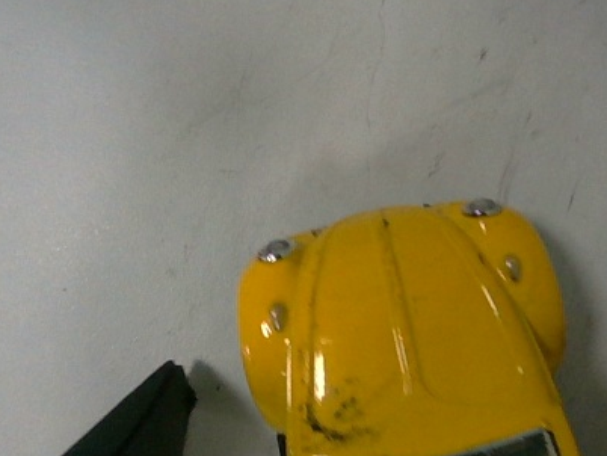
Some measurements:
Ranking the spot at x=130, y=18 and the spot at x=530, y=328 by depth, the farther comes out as the spot at x=130, y=18.
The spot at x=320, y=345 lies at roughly 0.08 m from the camera.
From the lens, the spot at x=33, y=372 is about 0.11 m away.
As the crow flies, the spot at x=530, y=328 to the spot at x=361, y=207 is 0.04 m.
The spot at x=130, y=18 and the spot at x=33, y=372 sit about 0.07 m from each other.
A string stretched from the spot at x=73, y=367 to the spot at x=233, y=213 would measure 0.04 m.
